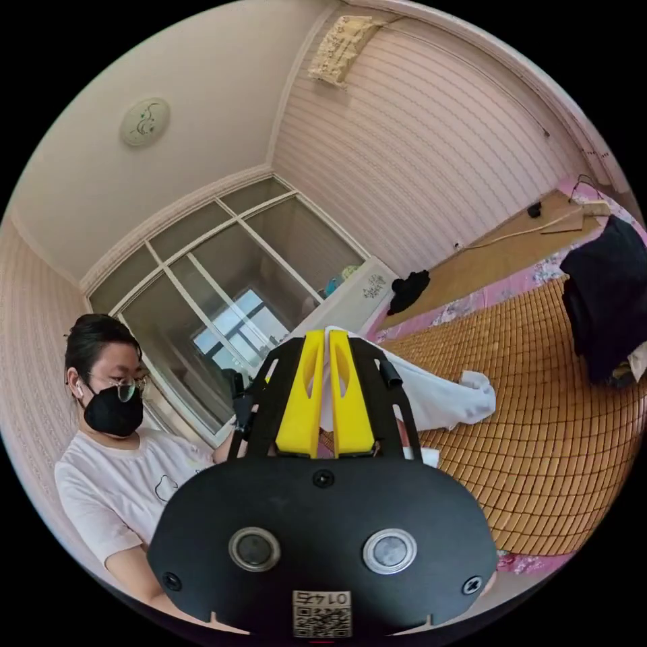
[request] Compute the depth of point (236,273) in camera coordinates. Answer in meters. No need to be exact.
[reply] 1.81 meters.
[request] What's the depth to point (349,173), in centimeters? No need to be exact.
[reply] 158 centimeters.
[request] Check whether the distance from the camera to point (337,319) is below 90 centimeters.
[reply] No.
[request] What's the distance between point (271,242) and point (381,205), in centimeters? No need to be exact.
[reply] 129 centimeters.
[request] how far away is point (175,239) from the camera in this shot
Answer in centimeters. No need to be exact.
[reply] 157 centimeters.
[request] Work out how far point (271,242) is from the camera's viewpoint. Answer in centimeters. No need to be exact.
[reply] 200 centimeters.
